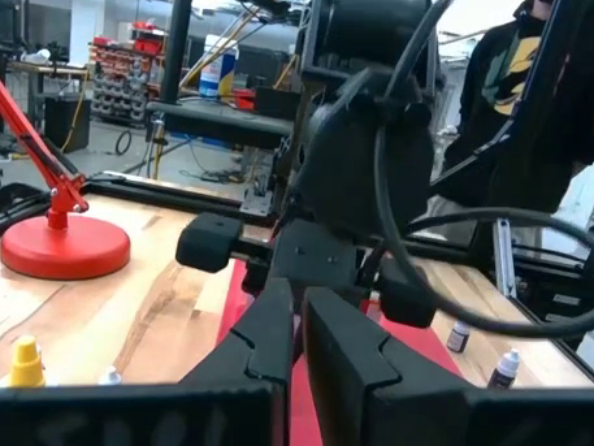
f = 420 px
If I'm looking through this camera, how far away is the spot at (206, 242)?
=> ~29.6 cm
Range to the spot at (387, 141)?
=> ~20.1 cm
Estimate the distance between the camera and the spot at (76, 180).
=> ~50.3 cm
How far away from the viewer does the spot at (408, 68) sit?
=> ~19.6 cm
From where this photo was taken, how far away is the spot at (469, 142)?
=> ~140.2 cm
